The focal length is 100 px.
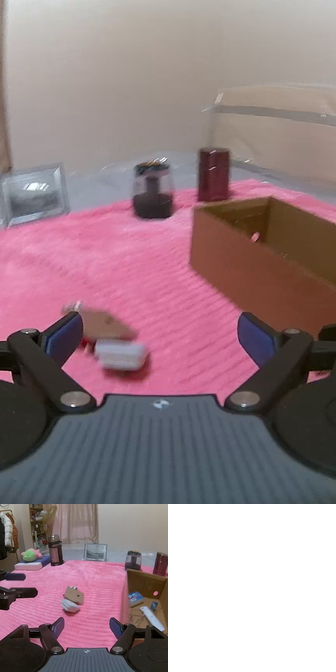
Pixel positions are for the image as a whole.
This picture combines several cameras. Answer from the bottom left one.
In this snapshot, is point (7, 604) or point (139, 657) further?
point (7, 604)

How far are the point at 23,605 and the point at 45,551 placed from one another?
4.977 ft

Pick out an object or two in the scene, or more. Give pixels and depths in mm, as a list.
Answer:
- pink blanket (98, 581): 594 mm
- blue-and-white pack (135, 597): 405 mm
- small white case (70, 606): 378 mm
- white remote (152, 618): 322 mm
- tall flask (55, 551): 852 mm
- dark jar (133, 560): 659 mm

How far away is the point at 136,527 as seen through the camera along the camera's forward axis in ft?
3.675

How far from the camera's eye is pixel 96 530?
187.9cm

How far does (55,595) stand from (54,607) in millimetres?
100

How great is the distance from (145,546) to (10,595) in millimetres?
1571

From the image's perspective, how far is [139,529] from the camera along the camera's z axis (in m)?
1.115

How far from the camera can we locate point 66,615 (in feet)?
1.298

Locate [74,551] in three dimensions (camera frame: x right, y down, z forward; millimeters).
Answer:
(-127, -486, 1348)

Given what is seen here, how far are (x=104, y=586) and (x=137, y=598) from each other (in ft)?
0.649

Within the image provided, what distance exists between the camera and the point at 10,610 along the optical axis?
43.1 centimetres

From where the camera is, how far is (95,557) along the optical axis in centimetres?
94.0

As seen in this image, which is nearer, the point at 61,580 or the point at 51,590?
the point at 51,590

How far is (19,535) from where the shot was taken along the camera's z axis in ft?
5.008

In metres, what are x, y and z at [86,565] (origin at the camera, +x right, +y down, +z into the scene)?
(0.016, -0.170, 0.795)

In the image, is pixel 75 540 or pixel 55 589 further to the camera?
pixel 75 540

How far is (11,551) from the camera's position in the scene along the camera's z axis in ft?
3.900
